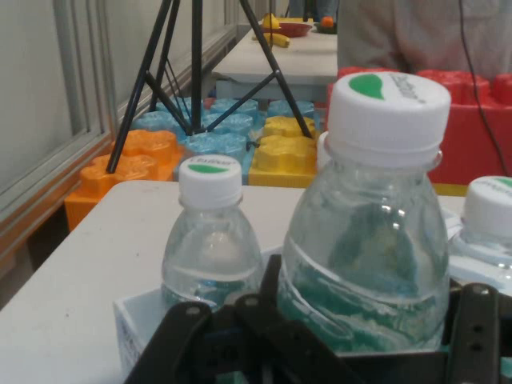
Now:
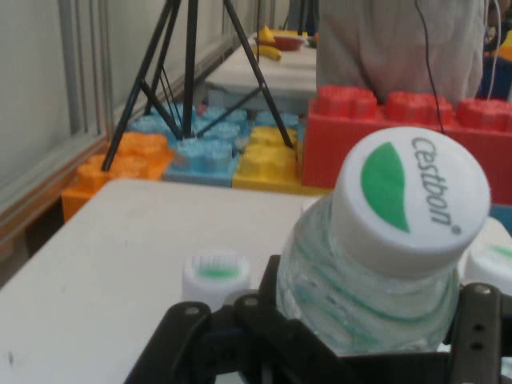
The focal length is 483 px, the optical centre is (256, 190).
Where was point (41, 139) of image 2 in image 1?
[40, 141]
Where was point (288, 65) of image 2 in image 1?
[298, 51]
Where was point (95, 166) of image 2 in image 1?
[100, 168]
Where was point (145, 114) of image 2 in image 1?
[150, 109]
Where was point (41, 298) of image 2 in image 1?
[39, 327]
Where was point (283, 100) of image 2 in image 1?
[297, 87]
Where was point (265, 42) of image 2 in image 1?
[270, 29]
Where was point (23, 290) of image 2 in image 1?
[18, 317]
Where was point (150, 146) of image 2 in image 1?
[158, 143]
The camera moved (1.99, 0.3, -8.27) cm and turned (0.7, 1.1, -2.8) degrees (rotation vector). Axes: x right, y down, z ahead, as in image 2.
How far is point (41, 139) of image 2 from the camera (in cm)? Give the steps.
Match in image 1: (40, 141)
Lens distortion: small
With the camera's turn undone = (40, 141) rotated by (-0.7, -1.1, 2.8) degrees = (32, 136)
Shift in x = 32 - 41 = -9 px, too small to triangulate
Depth by eye: about 98.4 cm
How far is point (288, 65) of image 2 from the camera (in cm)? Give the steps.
Match in image 1: (298, 51)
Lens distortion: small
With the camera's turn undone = (298, 51) rotated by (-0.7, -1.1, 2.8) degrees = (295, 60)
Shift in x = 295 - 288 = 7 px, too small to triangulate
Depth by eye: about 178.9 cm
